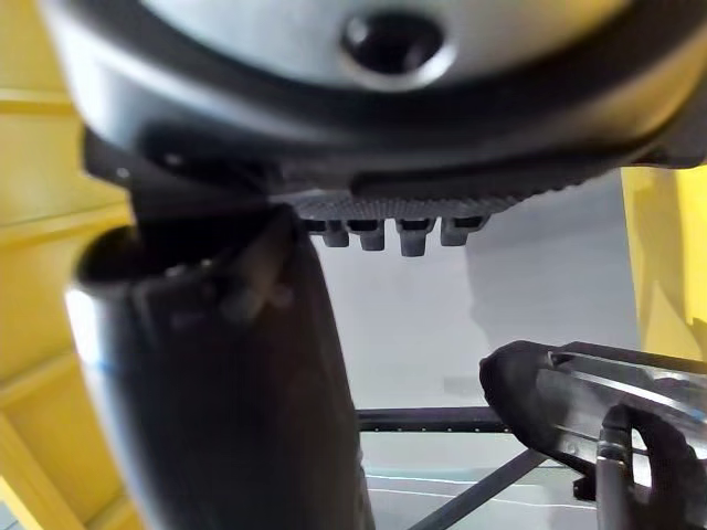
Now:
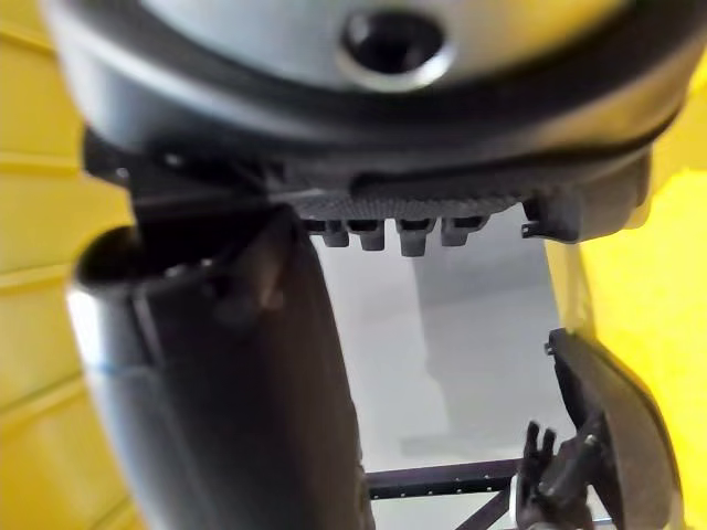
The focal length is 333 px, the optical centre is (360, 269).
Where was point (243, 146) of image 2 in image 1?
on the gripper
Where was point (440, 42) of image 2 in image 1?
on the gripper
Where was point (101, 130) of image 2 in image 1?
on the gripper
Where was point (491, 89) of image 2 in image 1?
on the gripper
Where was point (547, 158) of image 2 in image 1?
on the gripper
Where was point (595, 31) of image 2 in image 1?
on the gripper
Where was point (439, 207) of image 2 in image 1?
on the gripper
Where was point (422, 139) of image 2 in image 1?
on the gripper
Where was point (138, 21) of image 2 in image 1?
on the gripper
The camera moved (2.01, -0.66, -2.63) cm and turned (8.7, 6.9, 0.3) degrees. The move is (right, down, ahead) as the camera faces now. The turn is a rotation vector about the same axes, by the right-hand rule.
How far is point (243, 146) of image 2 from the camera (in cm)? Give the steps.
Same point in image 1: it moves with the camera, so can't triangulate
Depth by eye ≈ 5.2 cm
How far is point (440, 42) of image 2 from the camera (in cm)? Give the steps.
Same point in image 1: it moves with the camera, so can't triangulate
Depth by eye ≈ 4.7 cm
